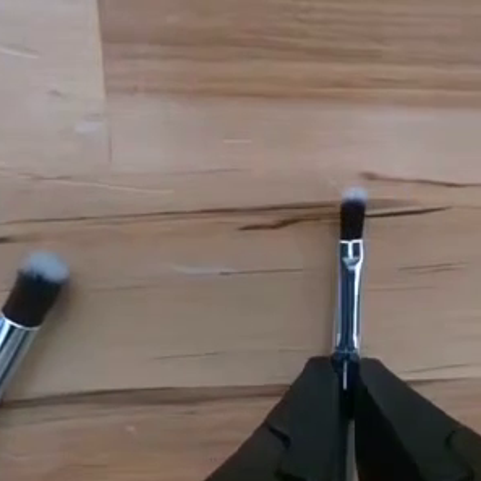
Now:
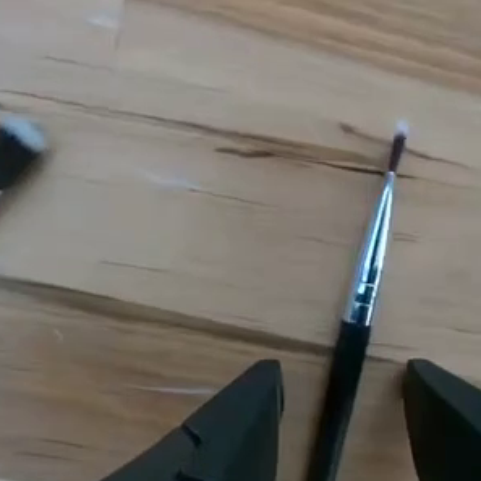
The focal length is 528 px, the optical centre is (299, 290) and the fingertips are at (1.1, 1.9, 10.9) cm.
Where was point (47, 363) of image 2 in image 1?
[128, 455]
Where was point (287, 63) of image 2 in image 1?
[293, 120]
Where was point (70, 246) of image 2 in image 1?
[123, 354]
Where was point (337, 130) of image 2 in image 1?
[360, 180]
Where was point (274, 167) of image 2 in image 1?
[304, 231]
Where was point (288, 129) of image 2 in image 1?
[310, 191]
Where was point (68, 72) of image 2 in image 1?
[67, 186]
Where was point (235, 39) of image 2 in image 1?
[232, 106]
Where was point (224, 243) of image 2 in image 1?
[267, 315]
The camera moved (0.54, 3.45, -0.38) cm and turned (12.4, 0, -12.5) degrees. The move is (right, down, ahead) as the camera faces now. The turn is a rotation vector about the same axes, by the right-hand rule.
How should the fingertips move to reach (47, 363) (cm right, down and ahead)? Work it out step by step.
Match in image 1: (128, 455)
Lens distortion: small
Corrected for the turn = (128, 455) rotated by (-12.4, 0, 12.5) degrees = (65, 544)
Parallax in y = 544 - 363 = 181 px
Pixels from centre = 544 - 290 = 254 px
Depth = (focal length · move down - pixels from centre · move ahead) / parallax = (528 · 3.45 - 254 · (-0.38)) / 181 = (1821.6 - (-96.52)) / 181 = 1918.12 / 181 = 10.6 cm
Right of the camera = (x - centre x) · depth / focal length = (47 - 299) · 10.6 / 528 = -5.1 cm
Down from the camera = (y - centre y) · depth / focal length = (363 - 290) · 10.6 / 528 = 1.5 cm
Offset = (right, down, depth) - fingertips = (-5.1, 1.5, 10.6) - (1.1, 1.9, 10.9) = (-6.2, -0.4, -0.3) cm
Between the fingers? no
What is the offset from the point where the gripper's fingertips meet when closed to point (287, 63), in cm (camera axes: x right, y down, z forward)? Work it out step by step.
Match in image 1: (293, 120)
Lens distortion: small
Corrected for the turn = (293, 120) rotated by (-12.4, 0, 12.5) degrees = (316, 241)
Parallax in y = 241 - 63 = 178 px
Pixels from centre = 241 - 290 = -49 px
Depth = (focal length · move down - pixels from centre · move ahead) / parallax = (528 · 3.45 - (-49) · (-0.38)) / 178 = (1821.6 - 18.62) / 178 = 1802.98 / 178 = 10.1 cm
Right of the camera = (x - centre x) · depth / focal length = (287 - 299) · 10.1 / 528 = -0.2 cm
Down from the camera = (y - centre y) · depth / focal length = (63 - 290) · 10.1 / 528 = -4.3 cm
Offset = (right, down, depth) - fingertips = (-0.2, -4.3, 10.1) - (1.1, 1.9, 10.9) = (-1.3, -6.2, -0.8) cm
Between the fingers? no
